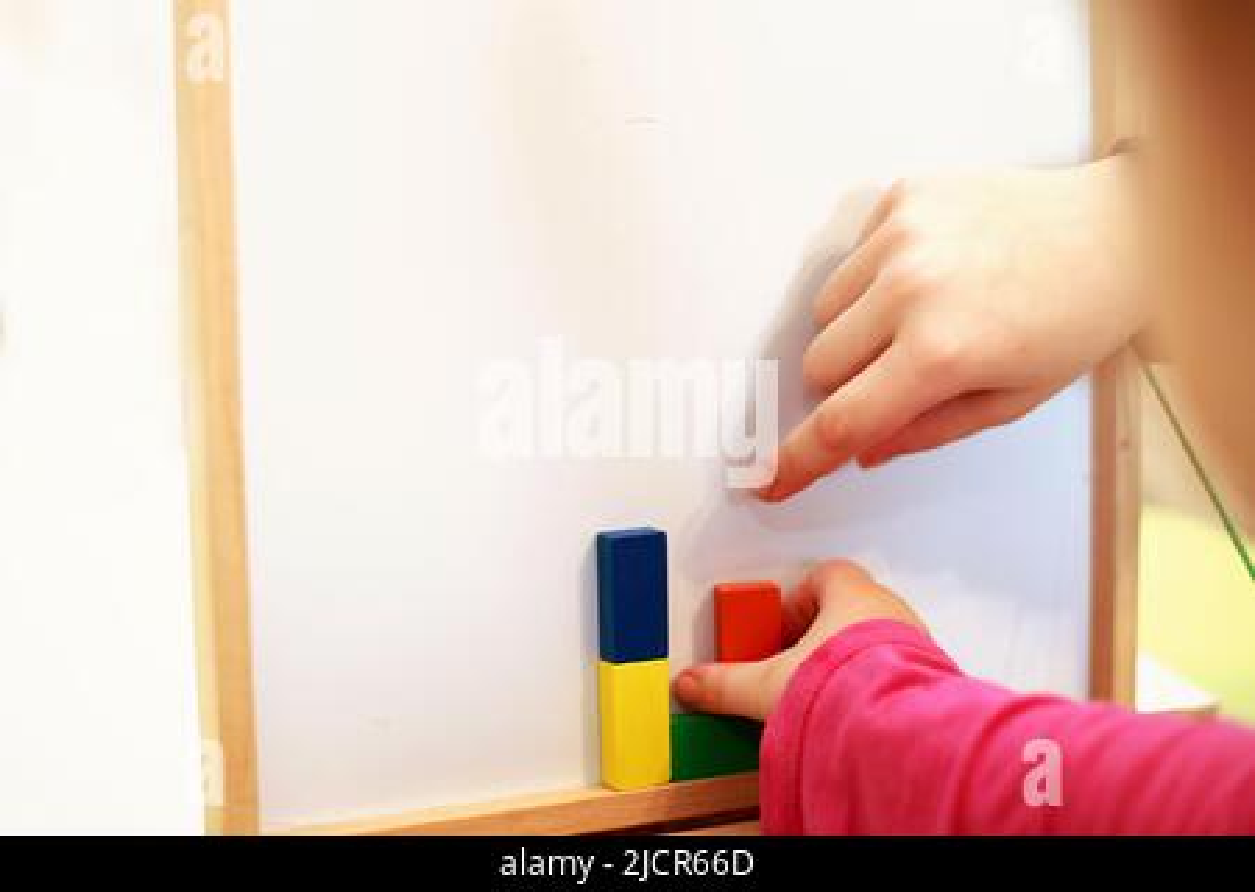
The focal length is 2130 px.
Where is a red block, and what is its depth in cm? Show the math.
Position in the image: (748, 623)
Opposite edges: (740, 662), (754, 583)
Apparent size = √((754 − 740)² + (662 − 583)²) = 80 px
Physical size ≈ 2.7 cm
Depth = focal length × physical size ÷ apparent size = 2130 × 2.7 ÷ 80 = 71.9 cm
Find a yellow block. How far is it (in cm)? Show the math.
Position in the image: (634, 723)
Opposite edges: (634, 664), (637, 787)
Apparent size = √((637 − 634)² + (787 − 664)²) = 123 px
Physical size ≈ 4.2 cm
Depth = focal length × physical size ÷ apparent size = 2130 × 4.2 ÷ 123 = 72.7 cm
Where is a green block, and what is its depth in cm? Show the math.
Position in the image: (712, 745)
Opposite edges: (673, 748), (757, 745)
Apparent size = √((757 − 673)² + (748 − 745)²) = 84 px
Physical size ≈ 2.9 cm
Depth = focal length × physical size ÷ apparent size = 2130 × 2.9 ÷ 84 = 73.5 cm
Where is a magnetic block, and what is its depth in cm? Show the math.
Position in the image: (631, 595)
Opposite edges: (631, 531), (631, 662)
Apparent size = 662 − 531 = 131 px
Physical size ≈ 4.4 cm
Depth = focal length × physical size ÷ apparent size = 2130 × 4.4 ÷ 131 = 71.5 cm
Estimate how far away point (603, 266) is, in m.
0.712
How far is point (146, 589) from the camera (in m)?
0.679
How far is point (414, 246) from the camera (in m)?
0.687
